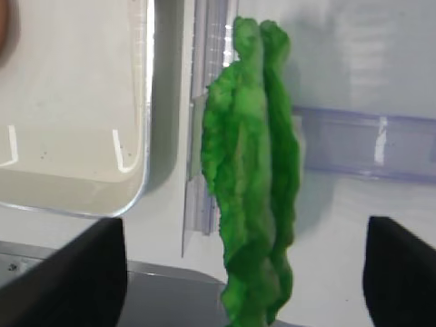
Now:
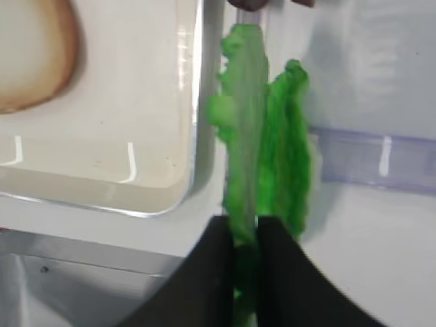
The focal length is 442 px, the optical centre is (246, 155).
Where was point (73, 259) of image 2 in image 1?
[46, 257]
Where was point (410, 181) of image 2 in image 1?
[412, 170]
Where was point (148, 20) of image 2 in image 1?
out of view
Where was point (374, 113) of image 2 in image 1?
[369, 89]
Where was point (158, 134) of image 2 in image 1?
[110, 119]
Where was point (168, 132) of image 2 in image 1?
[122, 115]
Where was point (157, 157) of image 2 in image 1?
[110, 146]
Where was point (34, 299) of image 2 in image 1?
hidden
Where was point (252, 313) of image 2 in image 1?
moved
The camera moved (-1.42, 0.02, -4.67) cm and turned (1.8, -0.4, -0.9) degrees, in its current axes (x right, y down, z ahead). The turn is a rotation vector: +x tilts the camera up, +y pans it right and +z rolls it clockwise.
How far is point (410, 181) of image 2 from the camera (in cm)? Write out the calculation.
Match in image 1: (412, 170)
Lens distortion: small
Without the rotation = (412, 170) rotated by (-1.8, 0.4, 0.9) degrees = (415, 187)
Disparity in y = 187 - 181 = 6 px, too small to triangulate
Depth by eye ≈ 27.4 cm
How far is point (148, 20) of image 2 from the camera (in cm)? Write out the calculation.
Match in image 1: out of view, so can't triangulate
Depth by eye ≈ 26.8 cm
